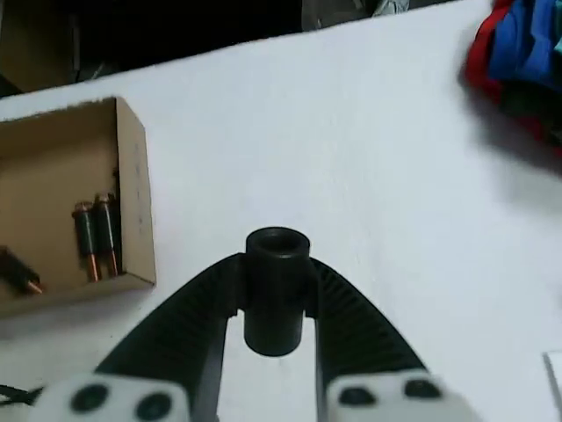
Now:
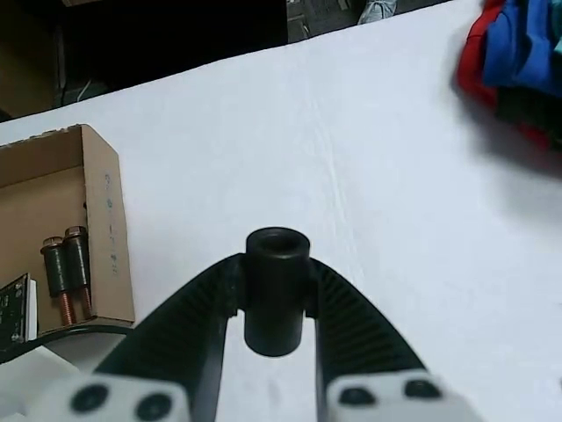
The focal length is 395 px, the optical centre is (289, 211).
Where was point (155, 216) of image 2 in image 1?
[178, 188]
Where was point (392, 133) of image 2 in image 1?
[401, 120]
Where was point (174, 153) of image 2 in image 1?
[196, 130]
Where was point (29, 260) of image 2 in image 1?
[61, 223]
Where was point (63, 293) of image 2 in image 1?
[91, 255]
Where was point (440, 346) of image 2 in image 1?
[436, 315]
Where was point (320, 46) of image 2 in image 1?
[338, 36]
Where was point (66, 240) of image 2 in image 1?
[95, 205]
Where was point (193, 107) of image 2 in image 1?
[216, 89]
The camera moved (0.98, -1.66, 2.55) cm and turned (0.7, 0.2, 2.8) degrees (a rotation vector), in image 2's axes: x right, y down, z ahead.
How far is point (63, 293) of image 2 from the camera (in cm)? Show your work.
Match in image 1: (91, 255)
Lens distortion: small
Corrected for the turn = (91, 255) rotated by (-0.7, -0.2, -2.8) degrees = (91, 270)
Disparity in x = 91 − 63 = 28 px
Pixels from centre = 91 − 289 = -198 px
Depth = (focal length × move right − pixels from centre × move ahead) / disparity = (395 × 0.98 − (-198) × 2.55) / 28 = (387.1 − (-504.9)) / 28 = 892 / 28 = 31.9 cm
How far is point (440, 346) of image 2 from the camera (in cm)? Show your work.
Match in image 1: (436, 315)
Lens distortion: small
Corrected for the turn = (436, 315) rotated by (-0.7, -0.2, -2.8) degrees = (440, 313)
Disparity in y = 313 − 346 = -33 px
Pixels from centre = 313 − 211 = 102 px
Depth = (focal length × move down − pixels from centre × move ahead) / disparity = (395 × (-1.66) − 102 × 2.55) / (-33) = (-655.7 − 260.1) / (-33) = -915.8 / (-33) = 27.8 cm
